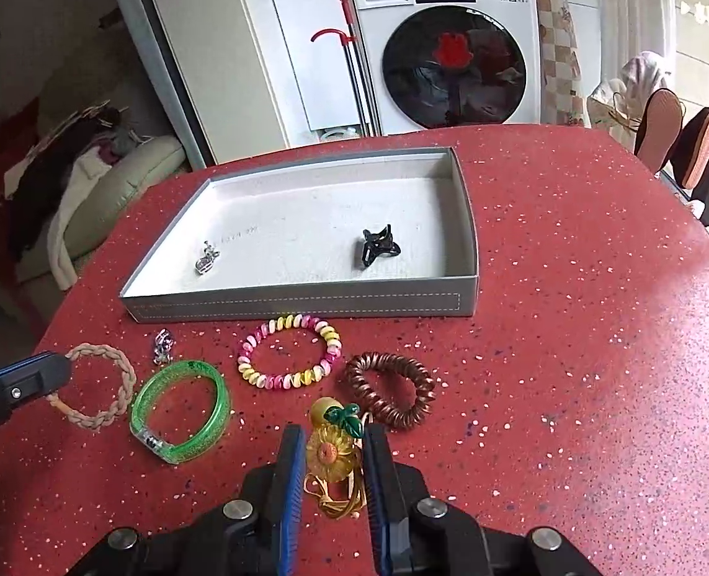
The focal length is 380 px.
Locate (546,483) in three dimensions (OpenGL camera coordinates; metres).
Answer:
(0.102, -0.097, -0.161)

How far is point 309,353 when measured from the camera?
0.253 m

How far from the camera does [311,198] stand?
408 millimetres

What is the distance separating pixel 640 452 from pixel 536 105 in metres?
1.372

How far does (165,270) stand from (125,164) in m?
0.855

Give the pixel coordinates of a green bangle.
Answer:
[180, 408]

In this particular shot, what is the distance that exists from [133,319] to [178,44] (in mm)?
999

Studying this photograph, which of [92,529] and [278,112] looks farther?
[278,112]

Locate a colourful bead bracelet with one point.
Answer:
(289,352)

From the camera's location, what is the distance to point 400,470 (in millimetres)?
84

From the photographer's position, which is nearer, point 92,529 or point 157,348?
point 92,529

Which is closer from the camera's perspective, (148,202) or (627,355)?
(627,355)

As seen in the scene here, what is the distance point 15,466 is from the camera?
21.4cm

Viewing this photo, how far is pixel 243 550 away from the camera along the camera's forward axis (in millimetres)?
59

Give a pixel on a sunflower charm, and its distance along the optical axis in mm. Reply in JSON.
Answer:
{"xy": [329, 454], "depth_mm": 112}

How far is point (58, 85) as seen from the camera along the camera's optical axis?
120.6cm

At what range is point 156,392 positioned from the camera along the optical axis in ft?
0.798

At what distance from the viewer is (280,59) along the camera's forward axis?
1.095 m

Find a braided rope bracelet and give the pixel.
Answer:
(109, 380)

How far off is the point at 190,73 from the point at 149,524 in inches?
46.43

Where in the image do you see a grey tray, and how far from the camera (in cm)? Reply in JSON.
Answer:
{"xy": [304, 305], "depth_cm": 26.4}

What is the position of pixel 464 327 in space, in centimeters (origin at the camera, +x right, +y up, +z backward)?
(7.4, -2.5, -24.7)

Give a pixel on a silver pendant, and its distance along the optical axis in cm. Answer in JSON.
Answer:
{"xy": [163, 346], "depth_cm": 27.6}
